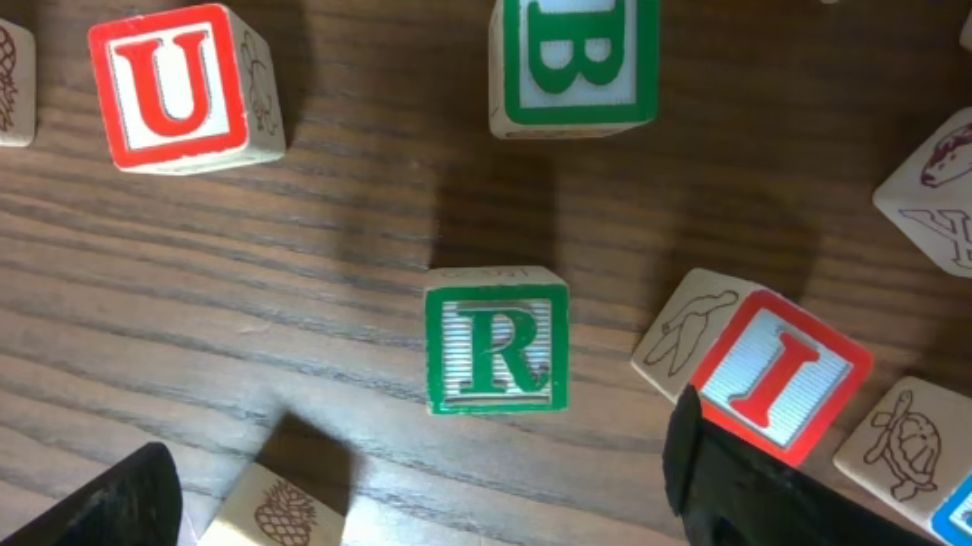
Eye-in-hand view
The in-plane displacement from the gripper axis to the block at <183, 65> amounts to 46 mm left and 60 mm up.
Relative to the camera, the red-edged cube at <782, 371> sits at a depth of 119 mm.
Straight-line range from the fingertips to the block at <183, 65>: 92 mm.
